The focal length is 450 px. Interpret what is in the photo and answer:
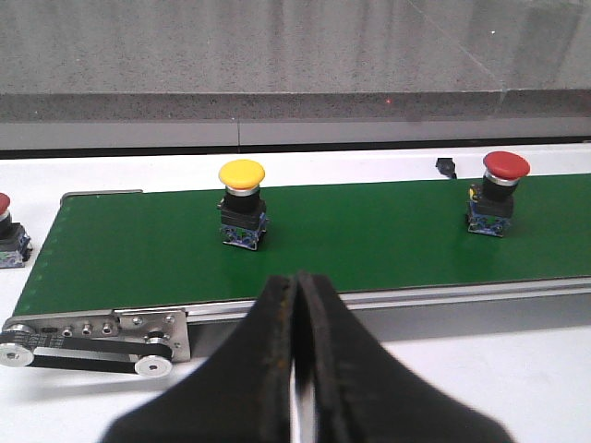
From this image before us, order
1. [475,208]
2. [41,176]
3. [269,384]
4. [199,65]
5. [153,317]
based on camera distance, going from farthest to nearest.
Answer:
[199,65]
[41,176]
[475,208]
[153,317]
[269,384]

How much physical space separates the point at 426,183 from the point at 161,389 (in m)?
0.328

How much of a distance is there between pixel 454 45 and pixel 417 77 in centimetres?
17.3

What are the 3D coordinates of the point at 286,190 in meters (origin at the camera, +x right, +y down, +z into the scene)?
(-0.010, -0.011, 0.474)

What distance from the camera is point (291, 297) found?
10.3cm

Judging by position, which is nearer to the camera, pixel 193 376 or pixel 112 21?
pixel 193 376

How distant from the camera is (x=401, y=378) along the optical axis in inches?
2.75

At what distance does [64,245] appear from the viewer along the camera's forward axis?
399 millimetres

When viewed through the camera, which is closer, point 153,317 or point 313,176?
point 153,317

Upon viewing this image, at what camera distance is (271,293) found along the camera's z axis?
10.5 centimetres

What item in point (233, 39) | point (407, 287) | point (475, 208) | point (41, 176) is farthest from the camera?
point (233, 39)

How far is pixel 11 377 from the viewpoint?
0.373 m

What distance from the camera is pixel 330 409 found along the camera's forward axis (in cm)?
6.6

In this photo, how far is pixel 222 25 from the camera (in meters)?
0.812

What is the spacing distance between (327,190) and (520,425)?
26.4cm

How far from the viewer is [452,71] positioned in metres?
0.677

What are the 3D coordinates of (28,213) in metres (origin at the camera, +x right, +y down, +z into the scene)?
(-0.313, 0.015, 0.534)

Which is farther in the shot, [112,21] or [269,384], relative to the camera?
[112,21]

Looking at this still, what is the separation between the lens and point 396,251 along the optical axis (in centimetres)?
40.8

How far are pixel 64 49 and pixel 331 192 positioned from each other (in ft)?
1.605

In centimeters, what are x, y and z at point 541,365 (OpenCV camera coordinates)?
(21.5, 14.4, 39.9)

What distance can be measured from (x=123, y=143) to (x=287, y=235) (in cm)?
33.6

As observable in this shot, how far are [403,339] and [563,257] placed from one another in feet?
0.524
